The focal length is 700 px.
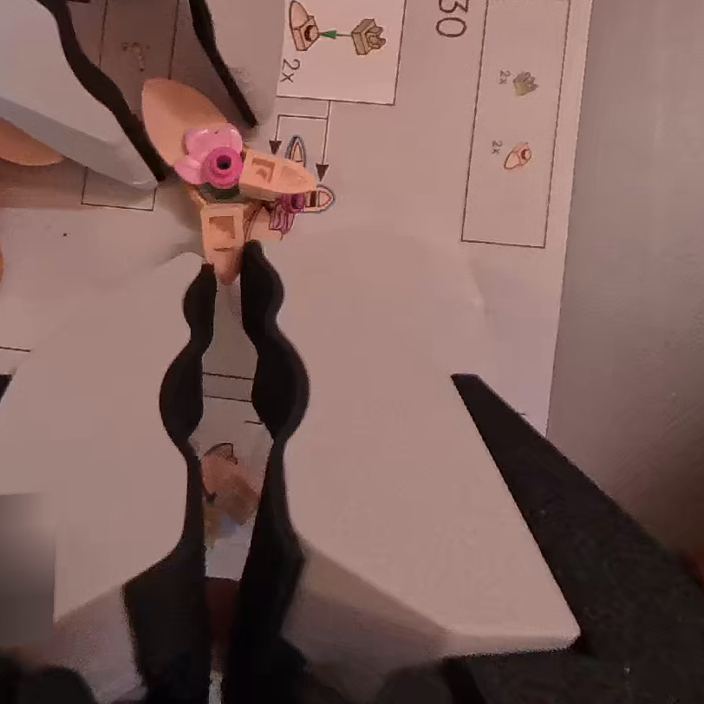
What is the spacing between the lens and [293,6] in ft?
0.510

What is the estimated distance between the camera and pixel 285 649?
0.500 feet

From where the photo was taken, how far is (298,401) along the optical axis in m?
0.093

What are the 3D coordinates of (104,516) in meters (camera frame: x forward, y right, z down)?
(0.072, -0.027, 0.017)

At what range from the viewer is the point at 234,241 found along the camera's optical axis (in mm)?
141

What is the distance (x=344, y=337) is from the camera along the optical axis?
103mm

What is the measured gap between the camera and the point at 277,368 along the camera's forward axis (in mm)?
99

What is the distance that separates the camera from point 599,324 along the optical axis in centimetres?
15.8

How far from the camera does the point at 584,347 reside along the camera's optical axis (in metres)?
0.157

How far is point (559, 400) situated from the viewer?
0.157m
